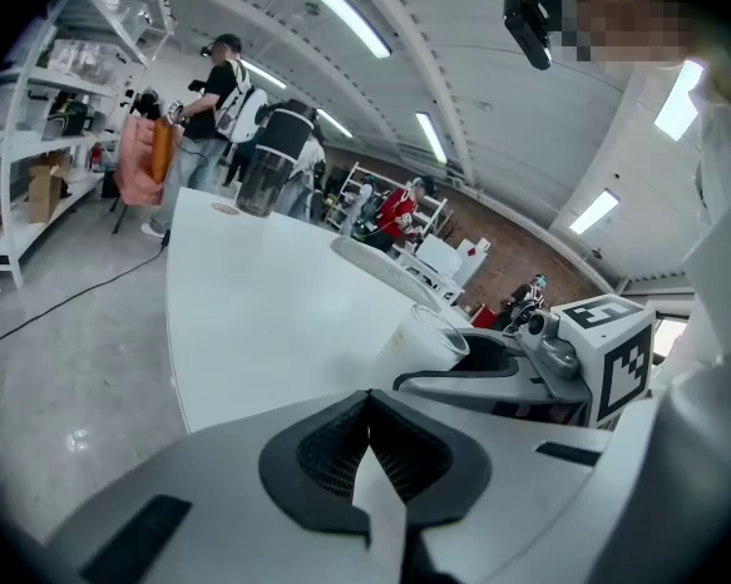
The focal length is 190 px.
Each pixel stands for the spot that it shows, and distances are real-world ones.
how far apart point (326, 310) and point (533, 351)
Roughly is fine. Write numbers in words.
Twenty-two centimetres
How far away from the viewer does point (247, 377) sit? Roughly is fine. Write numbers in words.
Eleven centimetres
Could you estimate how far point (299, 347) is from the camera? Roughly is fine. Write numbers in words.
Sixteen centimetres
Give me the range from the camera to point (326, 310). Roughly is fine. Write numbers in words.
Twenty-four centimetres
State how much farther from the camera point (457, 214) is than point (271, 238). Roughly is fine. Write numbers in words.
Three hundred sixty-one centimetres
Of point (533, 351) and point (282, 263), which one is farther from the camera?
Point (282, 263)
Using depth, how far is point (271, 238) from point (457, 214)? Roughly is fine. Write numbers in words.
Four hundred fifty-eight centimetres
